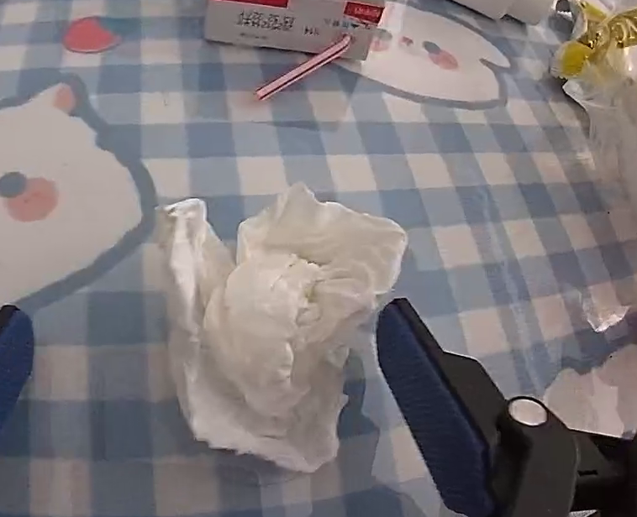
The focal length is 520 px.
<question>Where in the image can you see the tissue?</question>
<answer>(285, 319)</answer>
